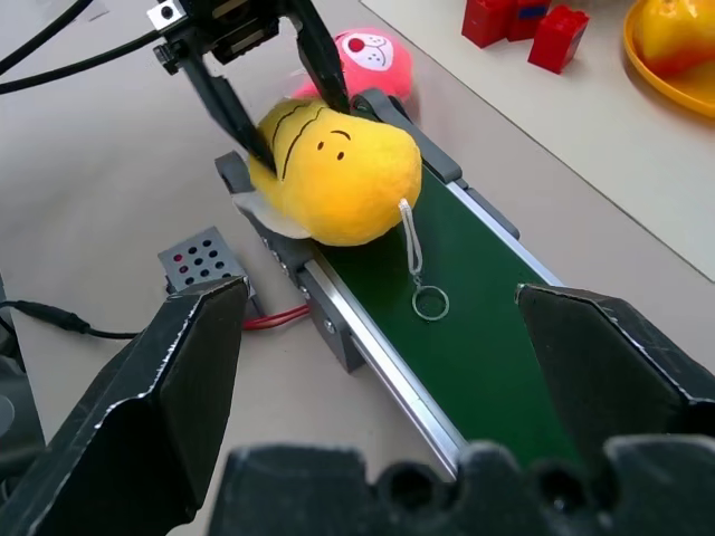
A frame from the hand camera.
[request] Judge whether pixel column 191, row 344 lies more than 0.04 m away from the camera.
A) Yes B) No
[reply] A
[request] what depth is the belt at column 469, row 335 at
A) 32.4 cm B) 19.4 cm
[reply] B
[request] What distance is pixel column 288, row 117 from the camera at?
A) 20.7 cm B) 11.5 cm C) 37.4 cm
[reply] A
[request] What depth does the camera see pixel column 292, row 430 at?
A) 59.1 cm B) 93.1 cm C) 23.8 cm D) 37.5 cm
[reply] C
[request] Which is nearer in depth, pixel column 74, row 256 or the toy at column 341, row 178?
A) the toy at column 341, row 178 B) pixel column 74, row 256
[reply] A
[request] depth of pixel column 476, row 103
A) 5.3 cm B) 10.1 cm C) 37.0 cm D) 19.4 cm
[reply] C
